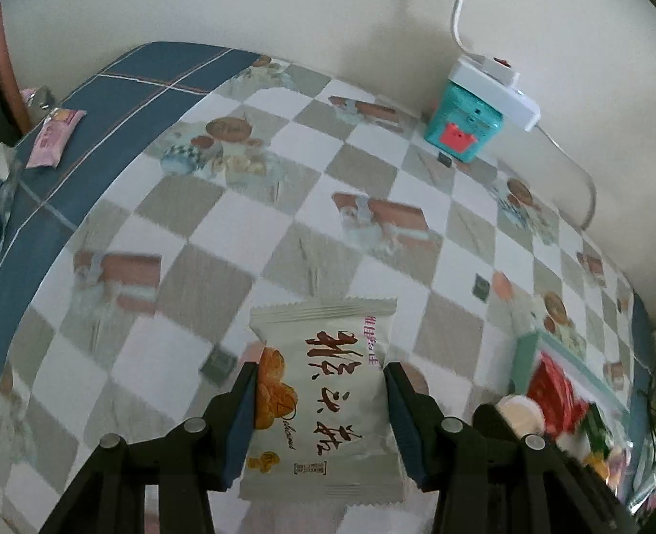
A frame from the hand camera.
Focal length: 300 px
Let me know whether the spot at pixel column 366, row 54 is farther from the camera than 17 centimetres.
Yep
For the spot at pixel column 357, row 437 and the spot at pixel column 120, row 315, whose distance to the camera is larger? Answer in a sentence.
Of the pair the spot at pixel column 357, row 437 and the spot at pixel column 120, row 315, the one farther out is the spot at pixel column 120, row 315.
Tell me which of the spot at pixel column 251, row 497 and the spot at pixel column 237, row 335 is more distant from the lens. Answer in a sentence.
In this photo, of the spot at pixel column 251, row 497 and the spot at pixel column 237, row 335, the more distant one is the spot at pixel column 237, row 335.
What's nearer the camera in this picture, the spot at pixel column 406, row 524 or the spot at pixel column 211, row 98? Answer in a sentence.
Between the spot at pixel column 406, row 524 and the spot at pixel column 211, row 98, the one closer to the camera is the spot at pixel column 406, row 524.
